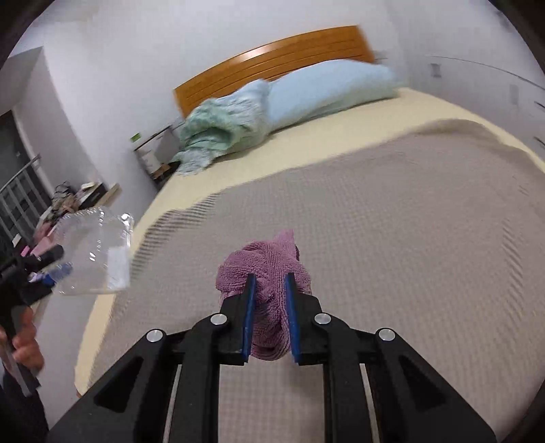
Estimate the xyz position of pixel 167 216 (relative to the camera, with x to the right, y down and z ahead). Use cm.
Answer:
(-36.9, -3.4, 68.9)

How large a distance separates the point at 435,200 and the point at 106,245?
64.6cm

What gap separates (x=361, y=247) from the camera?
347 millimetres

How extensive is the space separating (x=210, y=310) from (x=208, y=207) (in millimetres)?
384

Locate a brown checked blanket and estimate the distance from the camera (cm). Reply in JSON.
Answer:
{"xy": [391, 211], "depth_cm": 37.8}

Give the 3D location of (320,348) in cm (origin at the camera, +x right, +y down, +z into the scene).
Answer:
(1.7, 4.2, 6.2)

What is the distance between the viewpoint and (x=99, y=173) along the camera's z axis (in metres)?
1.175

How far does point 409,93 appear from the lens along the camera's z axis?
0.904m

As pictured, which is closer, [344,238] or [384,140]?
[344,238]

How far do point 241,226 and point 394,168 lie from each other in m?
0.427

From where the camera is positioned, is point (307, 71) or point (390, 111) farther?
point (307, 71)

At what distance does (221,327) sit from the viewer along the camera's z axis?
7.0 centimetres

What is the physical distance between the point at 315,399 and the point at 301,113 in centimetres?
114.4

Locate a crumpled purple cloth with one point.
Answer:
(268,272)

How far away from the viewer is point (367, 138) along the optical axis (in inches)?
25.34

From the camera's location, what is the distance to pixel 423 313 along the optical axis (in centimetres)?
21.8

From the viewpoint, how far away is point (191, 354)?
0.055m

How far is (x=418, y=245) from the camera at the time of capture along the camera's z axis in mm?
298

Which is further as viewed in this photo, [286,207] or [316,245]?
[286,207]
